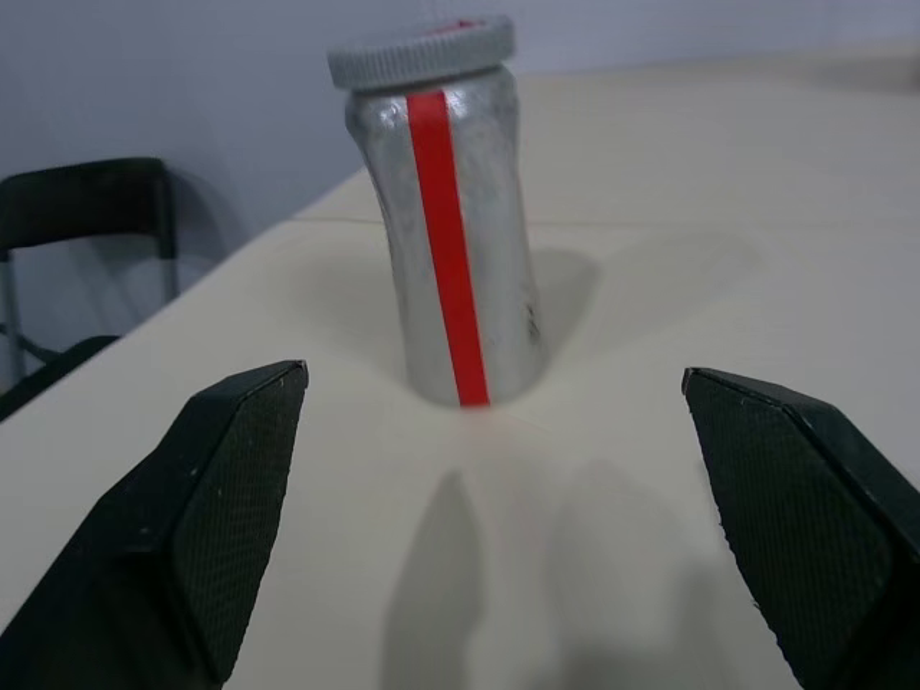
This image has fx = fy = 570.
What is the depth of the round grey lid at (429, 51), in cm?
16.2
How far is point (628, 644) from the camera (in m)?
0.13
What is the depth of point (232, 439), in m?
0.07
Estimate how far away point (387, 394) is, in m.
0.23
